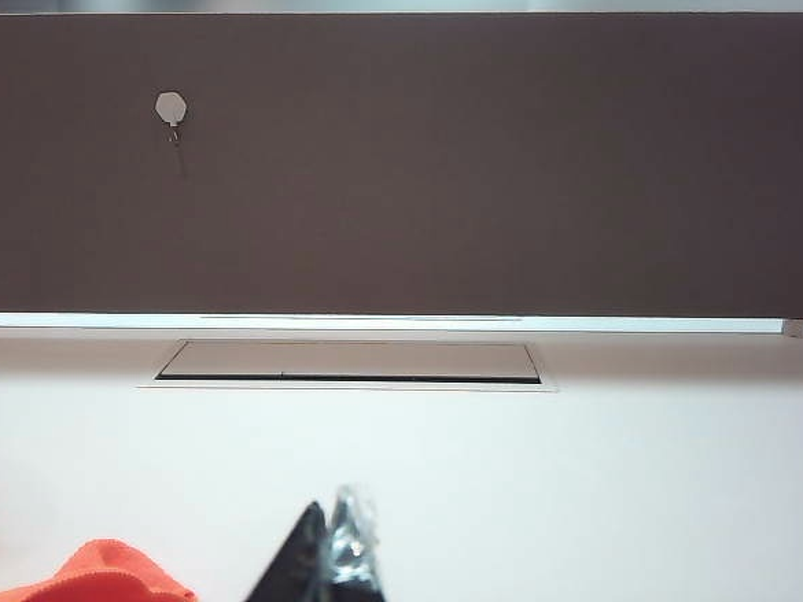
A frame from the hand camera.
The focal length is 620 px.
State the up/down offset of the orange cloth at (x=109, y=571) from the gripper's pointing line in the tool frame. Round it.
down by 17 cm
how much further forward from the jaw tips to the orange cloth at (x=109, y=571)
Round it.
10 cm
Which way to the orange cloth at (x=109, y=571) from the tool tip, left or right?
left
